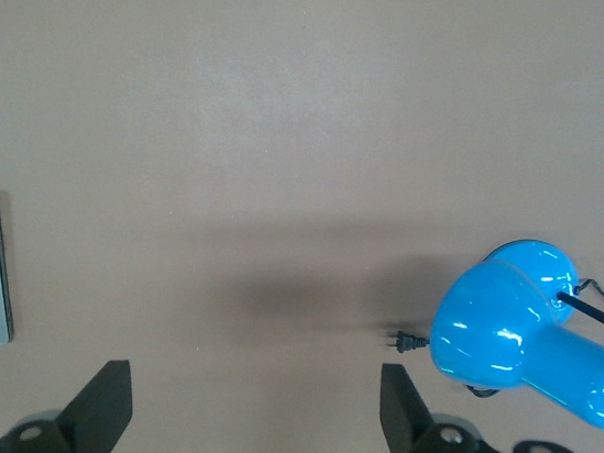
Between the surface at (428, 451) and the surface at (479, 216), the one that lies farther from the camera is the surface at (479, 216).
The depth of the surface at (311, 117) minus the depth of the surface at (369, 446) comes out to -8 centimeters.
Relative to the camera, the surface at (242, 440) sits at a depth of 61 centimeters.
